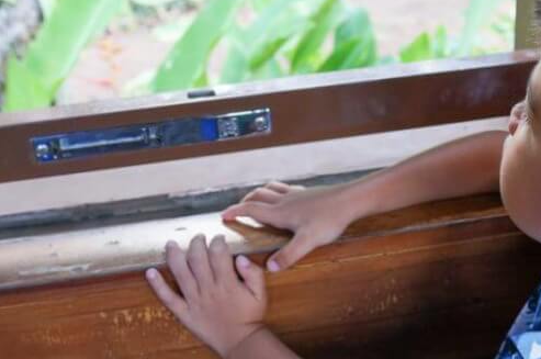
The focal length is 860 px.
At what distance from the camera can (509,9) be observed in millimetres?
2788

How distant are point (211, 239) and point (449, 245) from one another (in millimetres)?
229

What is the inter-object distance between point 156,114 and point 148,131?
0.02 m

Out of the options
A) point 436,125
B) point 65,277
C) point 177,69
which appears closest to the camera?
point 65,277

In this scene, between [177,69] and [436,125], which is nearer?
[436,125]

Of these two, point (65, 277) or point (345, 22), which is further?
point (345, 22)

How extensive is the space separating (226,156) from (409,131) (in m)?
0.22

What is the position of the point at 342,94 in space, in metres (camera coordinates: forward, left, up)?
(0.85, -0.07, 0.08)

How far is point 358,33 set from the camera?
5.30 ft

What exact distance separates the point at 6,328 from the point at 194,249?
0.61 feet

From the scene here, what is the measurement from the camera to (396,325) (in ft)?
2.81

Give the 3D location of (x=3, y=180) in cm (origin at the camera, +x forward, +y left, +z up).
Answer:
(84, 25, 0)

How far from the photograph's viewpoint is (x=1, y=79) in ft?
6.90

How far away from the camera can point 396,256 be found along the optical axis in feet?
2.66

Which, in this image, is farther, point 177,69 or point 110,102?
point 177,69

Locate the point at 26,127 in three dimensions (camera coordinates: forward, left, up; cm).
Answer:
(81, 22, 5)

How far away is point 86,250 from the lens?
2.55 feet

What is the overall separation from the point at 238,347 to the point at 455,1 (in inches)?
139

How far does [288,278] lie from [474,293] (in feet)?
0.67

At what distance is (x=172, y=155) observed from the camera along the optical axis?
85 cm

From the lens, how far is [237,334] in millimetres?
780

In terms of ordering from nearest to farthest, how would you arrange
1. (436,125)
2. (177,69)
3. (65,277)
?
(65,277) < (436,125) < (177,69)

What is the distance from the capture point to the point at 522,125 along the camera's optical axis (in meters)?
0.66
